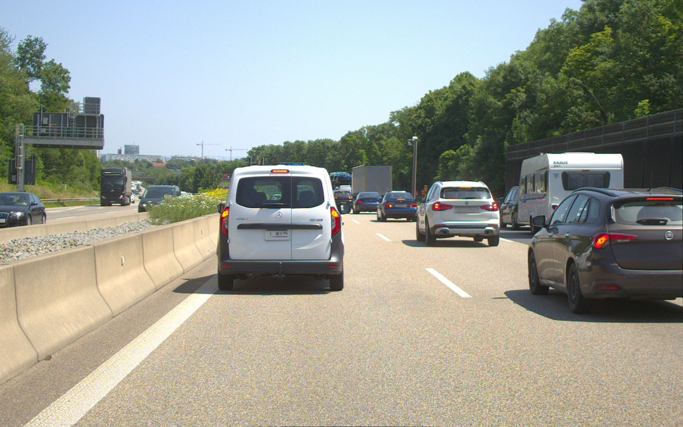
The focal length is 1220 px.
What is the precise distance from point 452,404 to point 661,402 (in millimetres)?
1467

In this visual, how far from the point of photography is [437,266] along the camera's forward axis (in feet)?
71.6

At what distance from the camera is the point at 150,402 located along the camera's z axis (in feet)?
27.0

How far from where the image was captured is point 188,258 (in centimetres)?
2065

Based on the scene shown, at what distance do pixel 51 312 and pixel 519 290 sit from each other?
26.2 feet

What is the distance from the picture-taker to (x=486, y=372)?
972cm

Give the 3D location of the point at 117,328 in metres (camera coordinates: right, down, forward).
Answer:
(-2.25, 1.20, 12.41)

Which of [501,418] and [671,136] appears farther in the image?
[671,136]

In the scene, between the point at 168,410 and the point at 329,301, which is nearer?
the point at 168,410

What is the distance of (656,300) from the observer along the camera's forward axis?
44.7 feet

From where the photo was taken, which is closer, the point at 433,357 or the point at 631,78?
the point at 433,357

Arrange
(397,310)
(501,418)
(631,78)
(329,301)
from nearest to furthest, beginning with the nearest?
(501,418)
(397,310)
(329,301)
(631,78)

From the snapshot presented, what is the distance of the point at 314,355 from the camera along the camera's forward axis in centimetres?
1066

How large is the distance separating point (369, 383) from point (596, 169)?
27.8 meters

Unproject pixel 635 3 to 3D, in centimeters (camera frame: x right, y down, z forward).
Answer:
(1844, -1271, 7590)

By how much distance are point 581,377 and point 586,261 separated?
4.69m

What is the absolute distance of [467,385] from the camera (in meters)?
9.11

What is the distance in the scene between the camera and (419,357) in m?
10.5

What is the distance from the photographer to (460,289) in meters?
17.1

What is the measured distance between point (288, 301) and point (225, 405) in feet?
23.4

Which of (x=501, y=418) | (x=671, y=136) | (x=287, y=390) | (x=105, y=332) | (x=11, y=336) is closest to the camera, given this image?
(x=501, y=418)

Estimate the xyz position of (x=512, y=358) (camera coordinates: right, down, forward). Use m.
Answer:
(1.49, 1.27, 10.46)

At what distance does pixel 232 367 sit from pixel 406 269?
11.2 m
